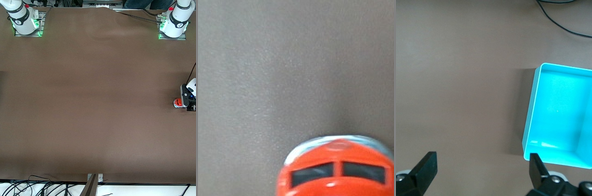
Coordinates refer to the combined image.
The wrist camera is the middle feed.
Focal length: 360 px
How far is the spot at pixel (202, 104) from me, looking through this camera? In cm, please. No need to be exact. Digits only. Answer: 18
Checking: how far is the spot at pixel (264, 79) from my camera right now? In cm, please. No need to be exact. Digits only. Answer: 17
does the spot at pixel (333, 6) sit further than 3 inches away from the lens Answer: yes
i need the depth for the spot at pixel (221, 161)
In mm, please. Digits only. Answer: 174
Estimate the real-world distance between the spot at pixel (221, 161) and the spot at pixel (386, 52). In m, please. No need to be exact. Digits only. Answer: 0.09
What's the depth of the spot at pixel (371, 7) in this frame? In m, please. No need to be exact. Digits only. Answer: 0.17
